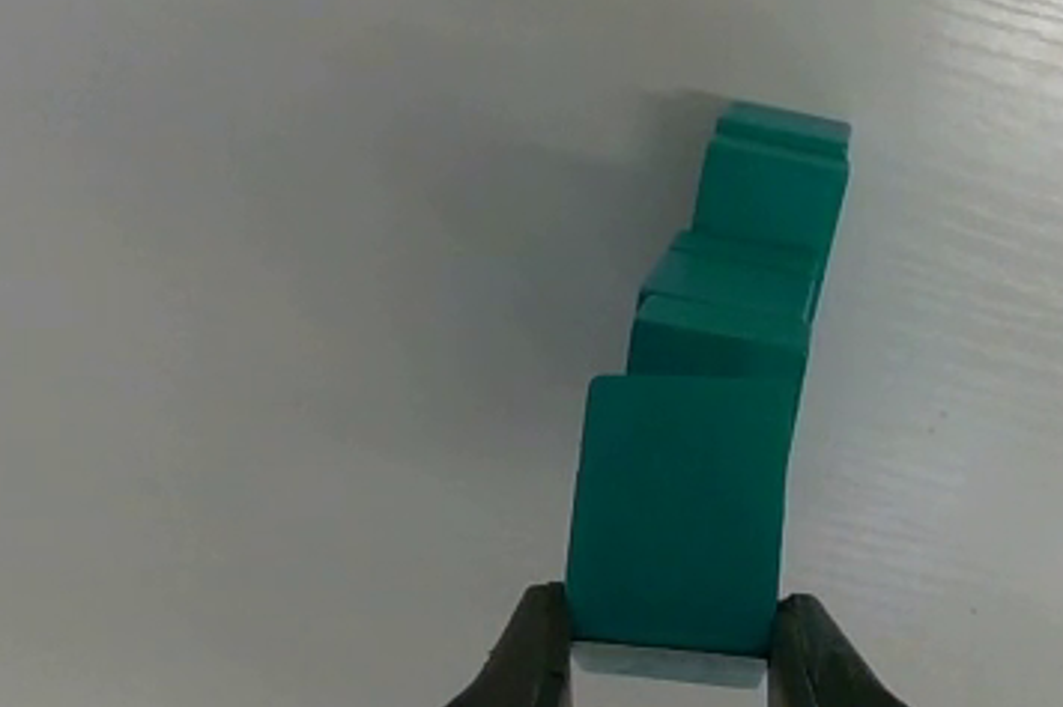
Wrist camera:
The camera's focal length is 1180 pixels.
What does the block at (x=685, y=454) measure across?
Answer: 1.0 inches
